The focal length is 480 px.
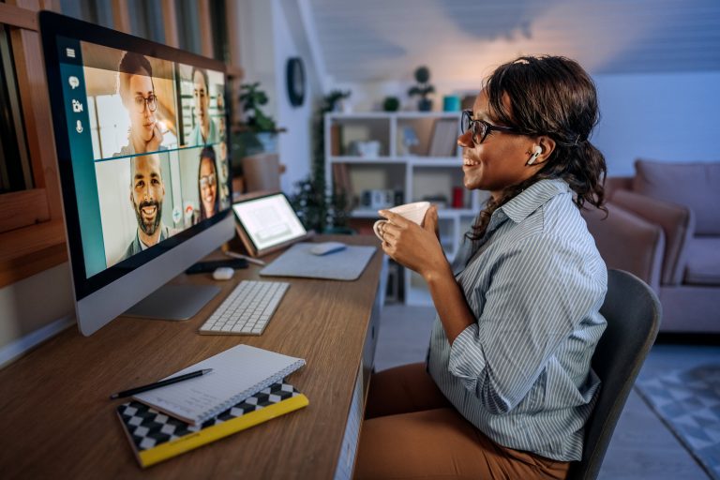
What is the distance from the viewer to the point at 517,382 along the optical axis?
796mm

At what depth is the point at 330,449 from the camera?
62 centimetres

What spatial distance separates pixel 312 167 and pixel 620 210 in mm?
2013

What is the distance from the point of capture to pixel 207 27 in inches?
86.8

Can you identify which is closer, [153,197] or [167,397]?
[167,397]

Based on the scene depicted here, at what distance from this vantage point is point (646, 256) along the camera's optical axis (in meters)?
2.30

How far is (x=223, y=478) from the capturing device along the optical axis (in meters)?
0.58

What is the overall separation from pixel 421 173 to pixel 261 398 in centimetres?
301

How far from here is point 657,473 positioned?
161 cm

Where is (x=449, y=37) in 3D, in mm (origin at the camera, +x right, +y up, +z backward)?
(592, 1337, -3199)

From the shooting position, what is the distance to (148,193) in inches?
37.6

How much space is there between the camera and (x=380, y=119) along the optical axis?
11.7ft

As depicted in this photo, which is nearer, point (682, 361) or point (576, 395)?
point (576, 395)

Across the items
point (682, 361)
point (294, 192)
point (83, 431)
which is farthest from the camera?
point (294, 192)

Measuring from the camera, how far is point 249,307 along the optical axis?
1064 mm

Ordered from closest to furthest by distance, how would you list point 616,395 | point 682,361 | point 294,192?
point 616,395, point 682,361, point 294,192

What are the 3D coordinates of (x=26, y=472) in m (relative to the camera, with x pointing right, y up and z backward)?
(-0.40, -0.28, -0.59)

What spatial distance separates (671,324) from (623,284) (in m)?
1.81

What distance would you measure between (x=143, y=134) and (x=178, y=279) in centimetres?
48

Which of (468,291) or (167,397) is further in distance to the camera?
(468,291)

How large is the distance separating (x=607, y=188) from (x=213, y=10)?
105 inches

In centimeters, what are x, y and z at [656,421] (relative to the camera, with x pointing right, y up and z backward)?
(116, -71, -189)

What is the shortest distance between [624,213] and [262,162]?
6.40 feet
